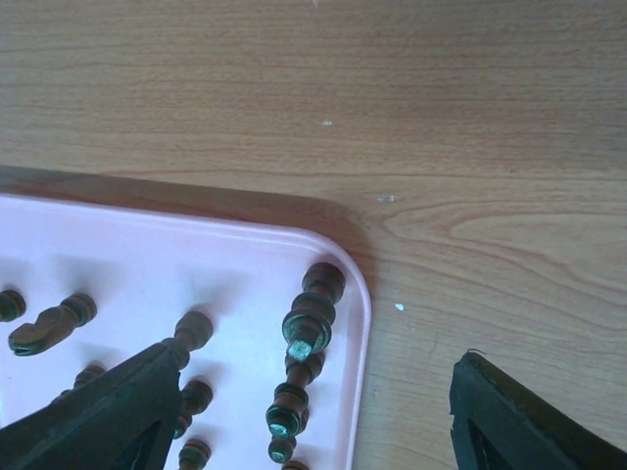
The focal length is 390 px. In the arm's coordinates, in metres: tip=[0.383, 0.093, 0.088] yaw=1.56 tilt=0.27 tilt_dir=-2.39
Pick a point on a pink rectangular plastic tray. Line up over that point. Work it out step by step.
Pink rectangular plastic tray: pixel (149, 266)
Where the gripper would land: (339, 305)
Offset right in the picture ≈ -0.096 m
Offset up in the picture ≈ -0.004 m
Picture right, in the arm's axes = (cos(yaw), sin(yaw)) = (cos(1.56), sin(1.56)) = (0.011, 1.000)
Picture up, in the arm's axes = (-sin(yaw), cos(yaw)) = (-1.000, 0.011)
Move = offset right * picture right + offset up * picture up = -0.096 * (0.011, 1.000) + (-0.004) * (-1.000, 0.011) = (0.003, -0.096) m
New position = tip + move = (0.383, 0.093) + (0.003, -0.096) = (0.386, -0.003) m
Distance to move = sqrt(0.003^2 + (-0.096)^2) = 0.096 m
Lined up before moving (within 0.02 m)? 0.096 >= 0.02, so no
